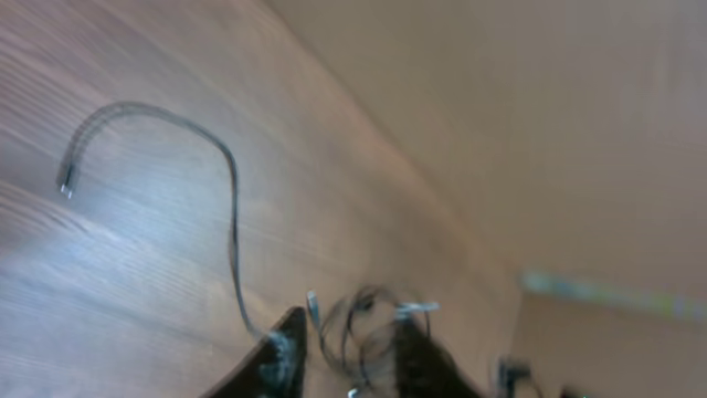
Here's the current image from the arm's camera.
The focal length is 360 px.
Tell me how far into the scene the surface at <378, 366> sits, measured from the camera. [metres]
0.685 m.
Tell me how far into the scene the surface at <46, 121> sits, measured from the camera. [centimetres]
35.7 cm.
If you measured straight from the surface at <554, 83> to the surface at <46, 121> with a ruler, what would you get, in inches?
23.0 in.
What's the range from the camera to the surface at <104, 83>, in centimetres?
38.9 cm.
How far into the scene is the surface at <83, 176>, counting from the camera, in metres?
0.376 m.
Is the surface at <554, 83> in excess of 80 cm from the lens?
No.
